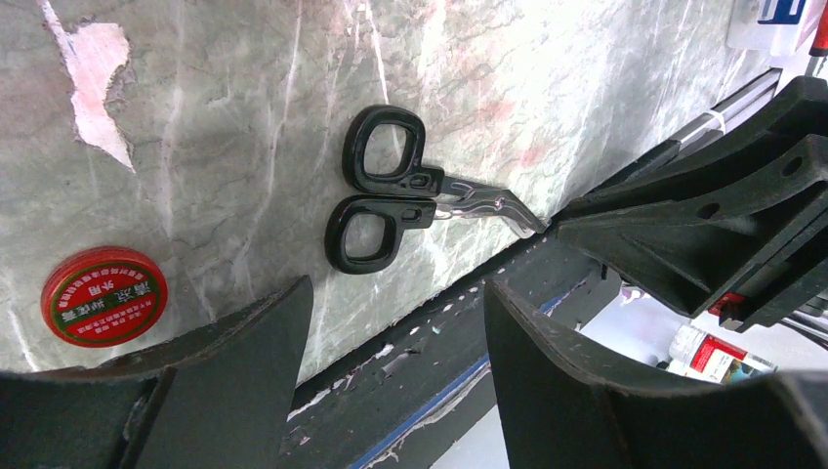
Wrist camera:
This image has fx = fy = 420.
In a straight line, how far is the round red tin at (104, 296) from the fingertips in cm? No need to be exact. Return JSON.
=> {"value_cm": 8}
